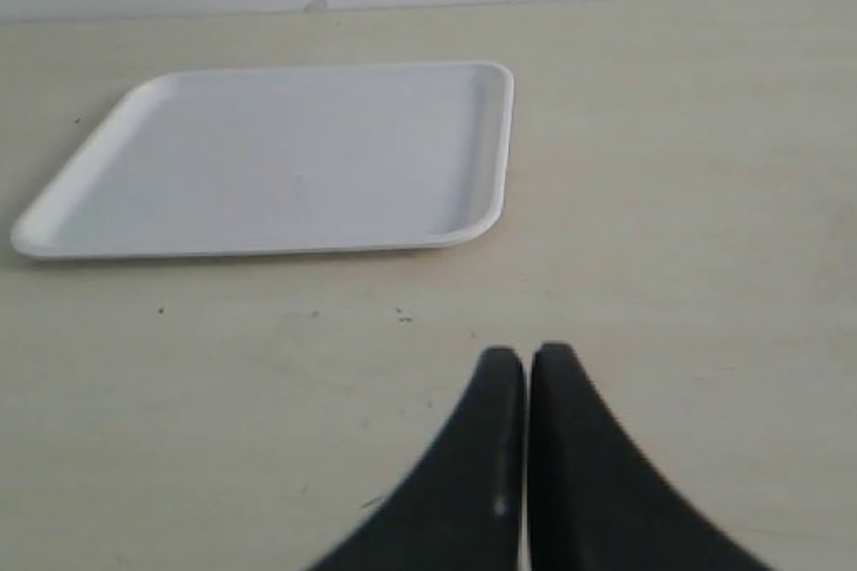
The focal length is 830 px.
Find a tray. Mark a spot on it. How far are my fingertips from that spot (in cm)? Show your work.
Where the fingertips would meet: at (526, 405), depth: about 12.0 cm
Tray: at (366, 155), depth: about 49.2 cm
Forward = object depth - fingertip depth = 49.2 - 12.0 = 37.2 cm
Right of the fingertips: about -9.7 cm
Down from the fingertips: about -4.9 cm
Straight-line distance = sqrt(forward^2 + right^2 + down^2) = sqrt(37.2^2 + (-9.7)^2 + (-4.9)^2) = 38.8 cm
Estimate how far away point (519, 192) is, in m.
0.455
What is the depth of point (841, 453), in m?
0.308
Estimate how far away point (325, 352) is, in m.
0.367
